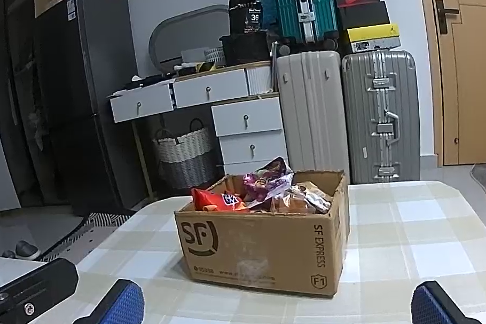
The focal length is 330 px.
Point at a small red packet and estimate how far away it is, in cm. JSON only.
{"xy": [207, 200], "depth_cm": 42.5}
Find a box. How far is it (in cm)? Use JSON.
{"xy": [290, 253], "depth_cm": 37.9}
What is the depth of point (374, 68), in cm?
155.0
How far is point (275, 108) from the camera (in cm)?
177.4
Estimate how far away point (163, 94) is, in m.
1.76
